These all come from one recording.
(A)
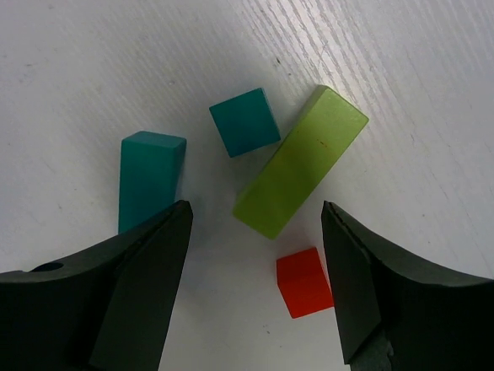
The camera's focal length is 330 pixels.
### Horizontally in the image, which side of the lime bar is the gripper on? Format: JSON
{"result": "left"}

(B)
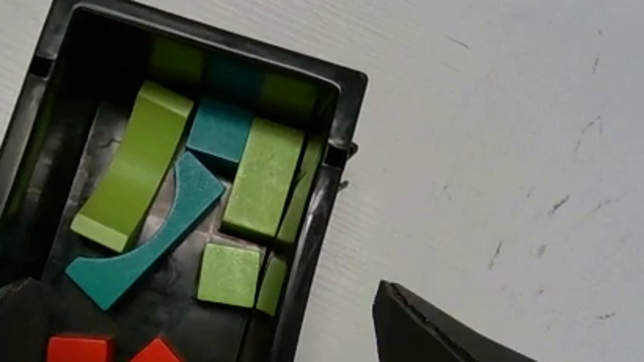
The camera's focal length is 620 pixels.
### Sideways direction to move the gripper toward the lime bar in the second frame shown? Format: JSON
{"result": "left"}

